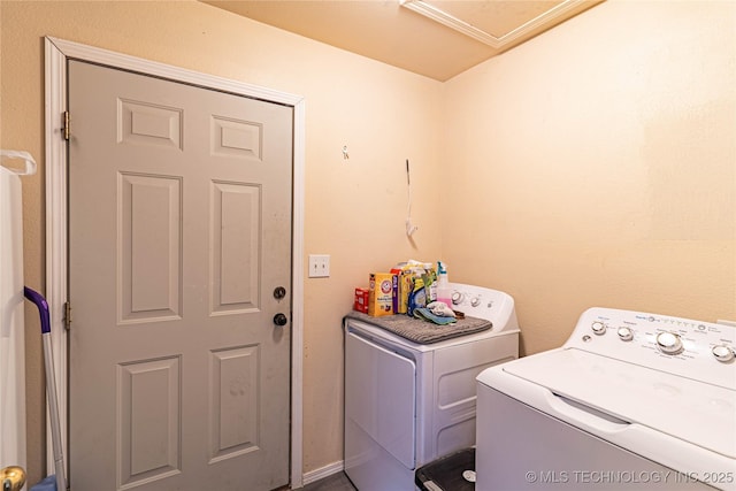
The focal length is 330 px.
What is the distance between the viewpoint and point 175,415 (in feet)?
4.79

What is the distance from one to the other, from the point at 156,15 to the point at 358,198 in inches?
47.7

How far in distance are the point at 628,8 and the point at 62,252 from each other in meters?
2.43

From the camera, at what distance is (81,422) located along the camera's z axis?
1294mm

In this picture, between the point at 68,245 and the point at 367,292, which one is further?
the point at 367,292

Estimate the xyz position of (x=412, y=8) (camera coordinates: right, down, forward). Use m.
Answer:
(0.20, -1.07, 1.50)

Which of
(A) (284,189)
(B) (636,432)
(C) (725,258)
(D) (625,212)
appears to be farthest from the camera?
(A) (284,189)

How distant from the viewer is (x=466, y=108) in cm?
207

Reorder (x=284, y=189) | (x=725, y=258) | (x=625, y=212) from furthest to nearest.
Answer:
(x=284, y=189) > (x=625, y=212) > (x=725, y=258)

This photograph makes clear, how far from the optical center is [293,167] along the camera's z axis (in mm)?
1708

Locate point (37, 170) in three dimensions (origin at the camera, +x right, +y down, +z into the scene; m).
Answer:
(-1.21, -0.27, 1.21)

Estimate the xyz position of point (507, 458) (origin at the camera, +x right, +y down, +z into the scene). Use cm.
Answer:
(40, 61, 95)

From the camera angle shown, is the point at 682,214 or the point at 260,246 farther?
the point at 260,246

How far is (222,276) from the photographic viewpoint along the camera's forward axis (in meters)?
1.55

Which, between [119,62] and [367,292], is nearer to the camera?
[119,62]

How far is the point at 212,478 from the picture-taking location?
1.54 m

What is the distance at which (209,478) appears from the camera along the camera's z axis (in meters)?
1.53

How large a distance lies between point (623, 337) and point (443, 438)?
2.56ft

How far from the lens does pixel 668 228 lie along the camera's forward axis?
1.26 m

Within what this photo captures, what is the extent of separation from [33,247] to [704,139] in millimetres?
2453

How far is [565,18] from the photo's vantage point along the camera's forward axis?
5.06 ft

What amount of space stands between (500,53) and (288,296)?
1777mm

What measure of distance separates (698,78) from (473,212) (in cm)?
107
